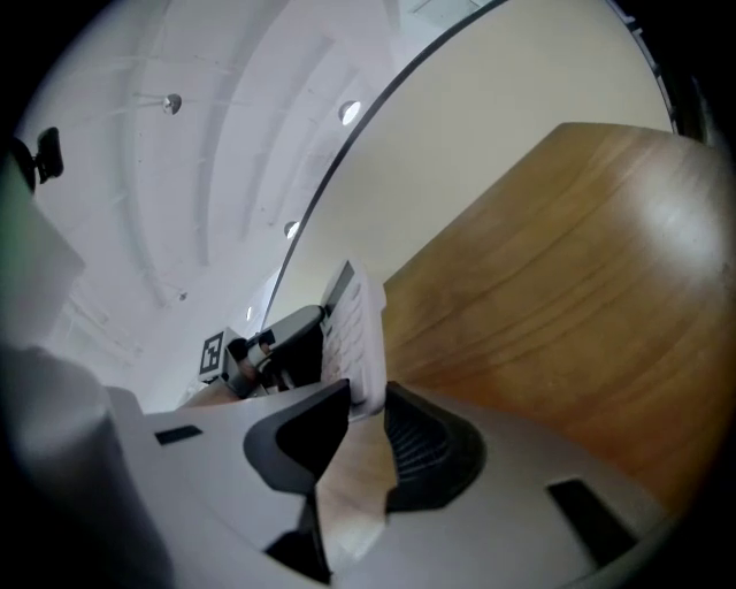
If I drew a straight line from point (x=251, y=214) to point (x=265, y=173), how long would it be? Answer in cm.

Close to 107.2 cm.

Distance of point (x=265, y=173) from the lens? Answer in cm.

Depth: 311.7 cm.

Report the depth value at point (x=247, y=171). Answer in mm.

2722 mm or so.

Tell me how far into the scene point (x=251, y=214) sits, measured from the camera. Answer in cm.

Its depth is about 360.8 cm.

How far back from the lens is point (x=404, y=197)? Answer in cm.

Somewhere near 31.8 cm.

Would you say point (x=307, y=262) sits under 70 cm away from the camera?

Yes.

